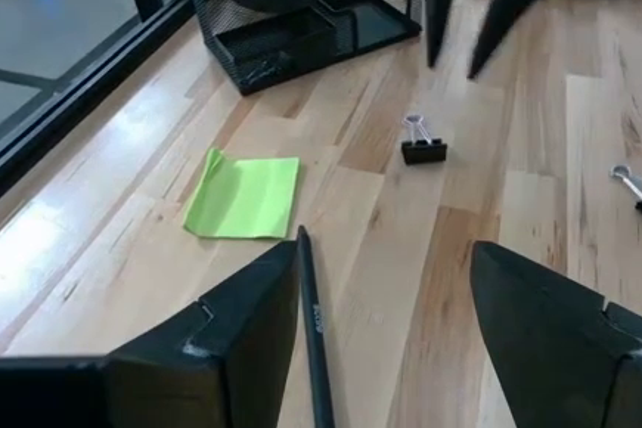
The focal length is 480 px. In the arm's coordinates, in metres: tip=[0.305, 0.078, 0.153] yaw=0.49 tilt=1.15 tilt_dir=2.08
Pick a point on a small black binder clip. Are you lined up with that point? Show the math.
Small black binder clip: at (422, 146)
Going straight down, the gripper lands: below the image
Gap right in the image ≈ 0.038 m
Gap up in the image ≈ 0.221 m
Image right, in the arm's axes = (cos(yaw), sin(yaw)) = (cos(0.49), sin(0.49)) = (0.882, 0.471)
Image up, in the arm's axes = (-sin(yaw), cos(yaw)) = (-0.471, 0.882)
Move = gap right × image right + gap up × image up = 0.038 × (0.882, 0.471) + 0.221 × (-0.471, 0.882) = (-0.071, 0.213) m
Target = tip + move = (0.305, 0.078) + (-0.071, 0.213) = (0.234, 0.291) m
Length of the move = √((-0.071)² + 0.213²) = 0.225 m
Lined up (within 0.02 m)? 0.225 ≥ 0.02, so no
